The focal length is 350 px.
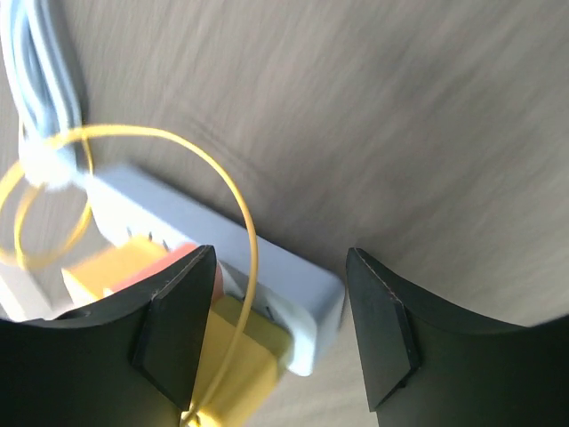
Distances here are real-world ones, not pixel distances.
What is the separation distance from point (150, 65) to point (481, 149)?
175mm

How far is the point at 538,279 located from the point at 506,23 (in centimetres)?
8.1

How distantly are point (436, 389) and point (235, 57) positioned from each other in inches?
5.96

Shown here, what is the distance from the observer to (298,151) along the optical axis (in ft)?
0.507

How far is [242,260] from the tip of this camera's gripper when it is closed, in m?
0.018

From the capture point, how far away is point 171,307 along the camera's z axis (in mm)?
95

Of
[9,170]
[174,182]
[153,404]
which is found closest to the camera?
[153,404]

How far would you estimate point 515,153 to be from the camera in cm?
10.8

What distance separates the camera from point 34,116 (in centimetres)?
22.8

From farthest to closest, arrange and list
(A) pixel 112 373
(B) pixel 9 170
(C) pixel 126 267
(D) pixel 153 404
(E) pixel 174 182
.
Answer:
(B) pixel 9 170
(E) pixel 174 182
(C) pixel 126 267
(D) pixel 153 404
(A) pixel 112 373

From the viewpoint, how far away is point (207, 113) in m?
0.181

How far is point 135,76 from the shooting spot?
0.206 meters

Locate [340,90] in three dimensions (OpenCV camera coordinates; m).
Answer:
(0.021, -0.048, 0.136)

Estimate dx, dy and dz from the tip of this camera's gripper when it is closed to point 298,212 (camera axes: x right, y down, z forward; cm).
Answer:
(0.9, -1.8, 1.5)

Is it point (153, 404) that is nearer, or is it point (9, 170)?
point (153, 404)

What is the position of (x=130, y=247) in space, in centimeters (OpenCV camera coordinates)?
(-8.0, 1.8, 17.8)

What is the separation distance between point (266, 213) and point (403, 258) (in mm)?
70

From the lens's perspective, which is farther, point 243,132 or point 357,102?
point 243,132

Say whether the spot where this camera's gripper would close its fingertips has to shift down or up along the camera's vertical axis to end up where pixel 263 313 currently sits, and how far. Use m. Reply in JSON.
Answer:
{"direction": "down", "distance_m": 0.026}

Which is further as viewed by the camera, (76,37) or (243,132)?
(76,37)

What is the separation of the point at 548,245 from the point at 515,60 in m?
0.058

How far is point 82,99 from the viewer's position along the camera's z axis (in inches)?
9.64

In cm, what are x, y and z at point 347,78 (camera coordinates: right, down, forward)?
(2.3, -5.1, 13.3)

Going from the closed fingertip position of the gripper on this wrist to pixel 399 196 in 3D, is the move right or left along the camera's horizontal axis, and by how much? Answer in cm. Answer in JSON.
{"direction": "right", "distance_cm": 4.6}

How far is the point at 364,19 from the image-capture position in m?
0.123

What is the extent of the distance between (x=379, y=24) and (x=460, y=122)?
0.044 meters

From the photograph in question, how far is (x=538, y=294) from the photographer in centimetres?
11.5
